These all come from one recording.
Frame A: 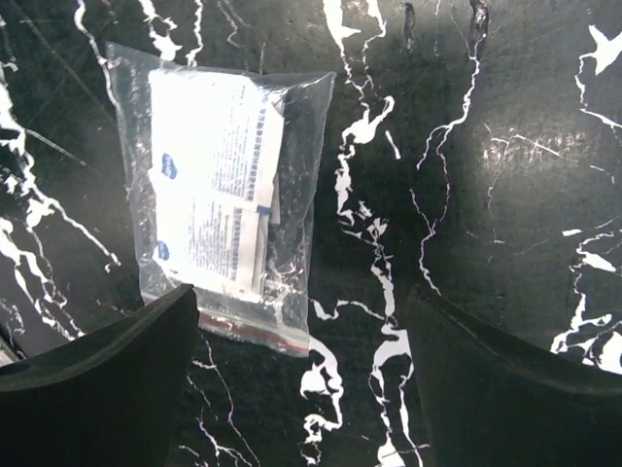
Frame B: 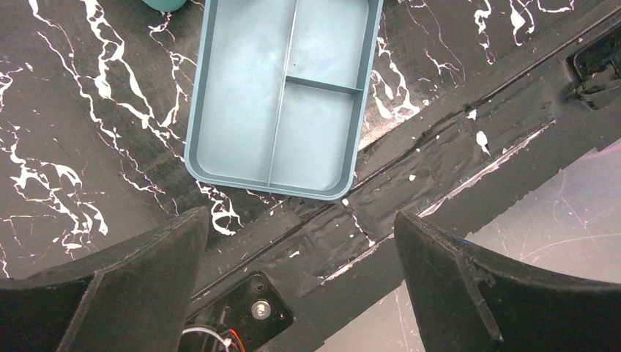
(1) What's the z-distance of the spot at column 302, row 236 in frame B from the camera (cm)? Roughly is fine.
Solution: 34 centimetres
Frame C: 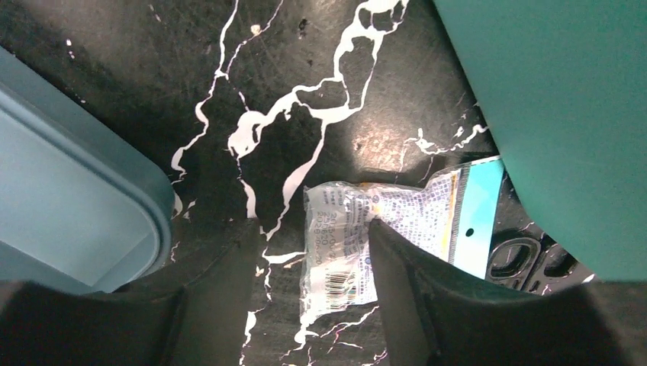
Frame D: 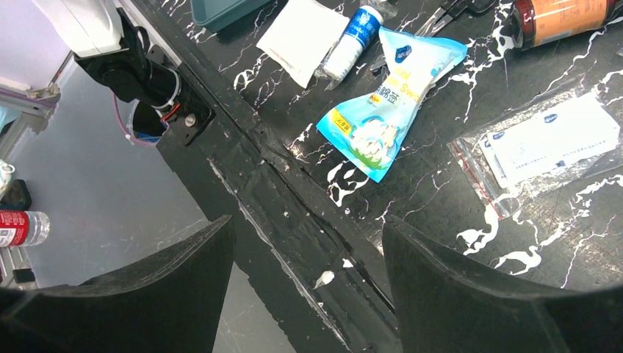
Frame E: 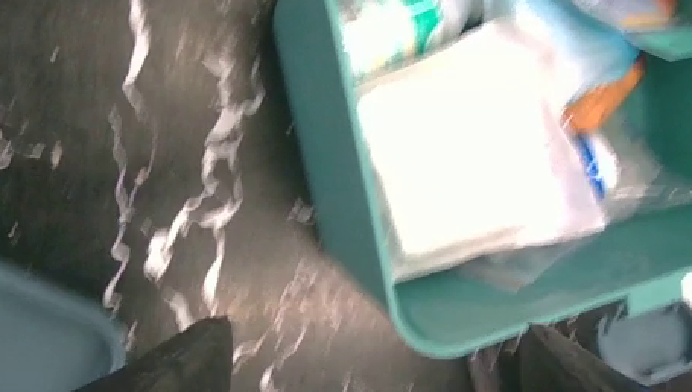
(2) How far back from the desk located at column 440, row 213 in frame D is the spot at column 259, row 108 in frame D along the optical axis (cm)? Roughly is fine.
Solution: 11 centimetres
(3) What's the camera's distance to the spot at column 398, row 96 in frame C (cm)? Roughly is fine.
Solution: 13 centimetres
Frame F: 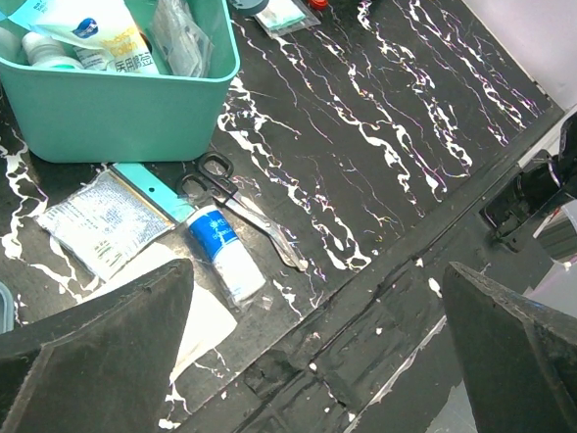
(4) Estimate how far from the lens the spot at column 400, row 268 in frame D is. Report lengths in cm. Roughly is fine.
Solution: 12 centimetres
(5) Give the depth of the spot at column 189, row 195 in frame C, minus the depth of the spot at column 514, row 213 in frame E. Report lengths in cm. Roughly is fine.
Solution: -15 centimetres
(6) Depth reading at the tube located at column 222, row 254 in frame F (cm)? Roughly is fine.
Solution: 36 centimetres
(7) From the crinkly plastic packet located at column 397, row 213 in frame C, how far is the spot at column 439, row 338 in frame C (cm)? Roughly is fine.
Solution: 9 centimetres
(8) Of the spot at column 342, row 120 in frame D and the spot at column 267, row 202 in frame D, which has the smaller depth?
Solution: the spot at column 342, row 120 in frame D
